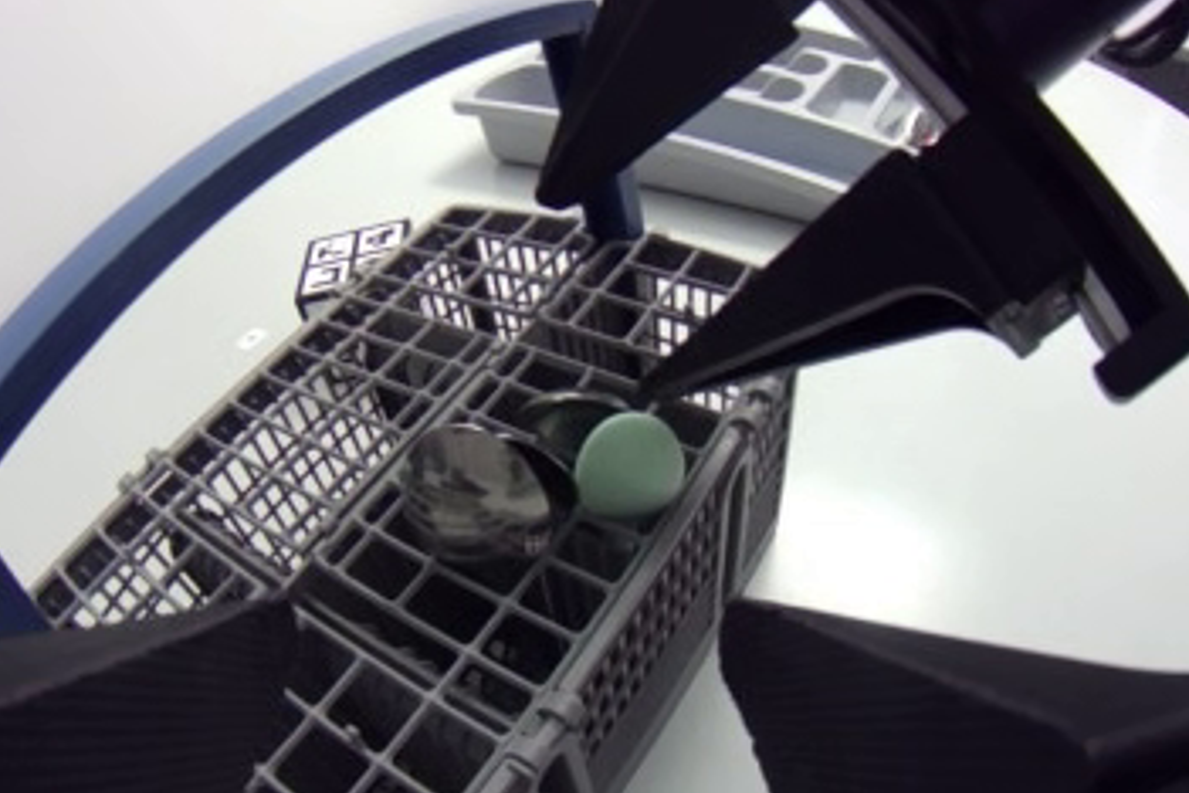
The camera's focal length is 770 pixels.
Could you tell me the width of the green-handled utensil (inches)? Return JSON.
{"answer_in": 1.0}
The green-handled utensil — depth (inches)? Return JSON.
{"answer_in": 6.4}
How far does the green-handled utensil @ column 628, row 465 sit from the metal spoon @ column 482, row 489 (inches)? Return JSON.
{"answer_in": 1.2}
